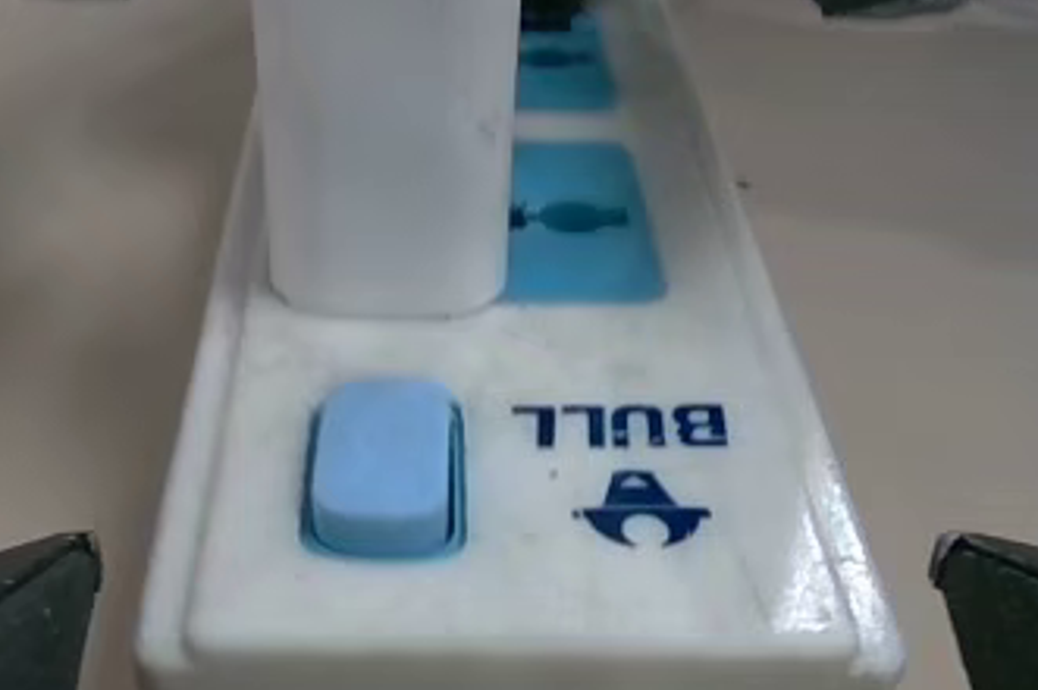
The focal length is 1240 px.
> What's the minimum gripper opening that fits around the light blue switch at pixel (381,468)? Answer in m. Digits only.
0.014
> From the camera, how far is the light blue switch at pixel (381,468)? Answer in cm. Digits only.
10.3
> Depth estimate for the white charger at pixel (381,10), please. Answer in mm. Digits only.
103
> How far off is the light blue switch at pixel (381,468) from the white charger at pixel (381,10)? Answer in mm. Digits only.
38
